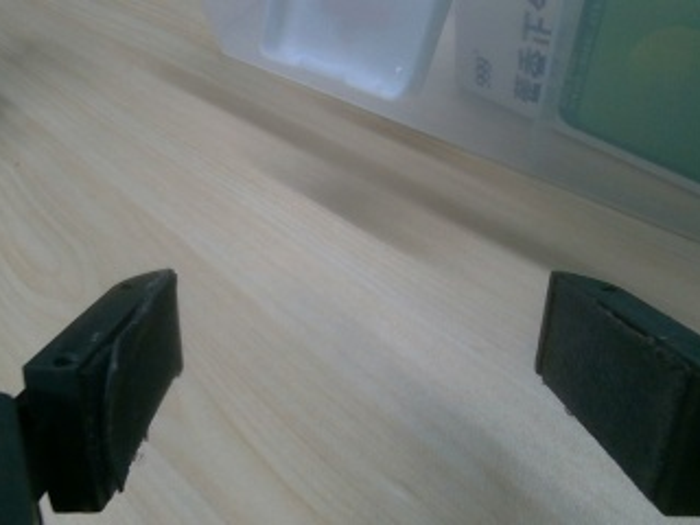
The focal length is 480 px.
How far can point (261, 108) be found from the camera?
0.24 meters

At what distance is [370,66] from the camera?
150 mm

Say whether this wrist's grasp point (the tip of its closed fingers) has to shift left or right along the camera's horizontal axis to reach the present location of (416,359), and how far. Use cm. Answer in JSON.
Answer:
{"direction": "right", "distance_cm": 2.1}

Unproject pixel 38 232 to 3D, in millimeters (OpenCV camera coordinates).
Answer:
(-151, -14, 219)

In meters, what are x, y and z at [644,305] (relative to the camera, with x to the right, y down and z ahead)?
(0.050, 0.007, 0.084)

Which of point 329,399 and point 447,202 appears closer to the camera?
point 329,399

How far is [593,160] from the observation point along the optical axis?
186 millimetres

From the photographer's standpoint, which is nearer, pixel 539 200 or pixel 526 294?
pixel 526 294

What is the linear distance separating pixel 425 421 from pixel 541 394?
0.113 feet

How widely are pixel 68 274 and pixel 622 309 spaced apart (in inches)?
8.14

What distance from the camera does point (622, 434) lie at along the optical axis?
8.0cm

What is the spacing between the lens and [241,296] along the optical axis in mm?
180

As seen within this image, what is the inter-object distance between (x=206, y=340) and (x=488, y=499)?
0.345 ft

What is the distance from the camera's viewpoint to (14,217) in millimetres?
228

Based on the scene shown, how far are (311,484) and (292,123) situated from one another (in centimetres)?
16.3

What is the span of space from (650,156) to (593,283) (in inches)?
4.57

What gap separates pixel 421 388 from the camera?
15.0cm

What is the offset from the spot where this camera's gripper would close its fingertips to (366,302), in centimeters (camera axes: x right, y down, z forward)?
(0.5, 0.8, 5.7)

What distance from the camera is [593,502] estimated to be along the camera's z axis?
0.13 m

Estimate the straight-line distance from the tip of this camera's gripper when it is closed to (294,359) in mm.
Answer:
59

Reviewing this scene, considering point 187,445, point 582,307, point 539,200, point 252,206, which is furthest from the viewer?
point 252,206

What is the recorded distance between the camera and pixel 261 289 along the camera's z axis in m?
0.18

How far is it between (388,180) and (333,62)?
57mm

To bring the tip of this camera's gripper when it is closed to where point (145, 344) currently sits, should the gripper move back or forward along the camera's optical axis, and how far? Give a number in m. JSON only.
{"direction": "back", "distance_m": 0.034}

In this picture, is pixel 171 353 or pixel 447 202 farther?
pixel 447 202

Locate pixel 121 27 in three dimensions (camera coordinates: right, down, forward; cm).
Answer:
(-16.1, -16.6, 32.3)

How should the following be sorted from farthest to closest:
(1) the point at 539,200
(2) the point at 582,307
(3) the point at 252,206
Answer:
(3) the point at 252,206
(1) the point at 539,200
(2) the point at 582,307
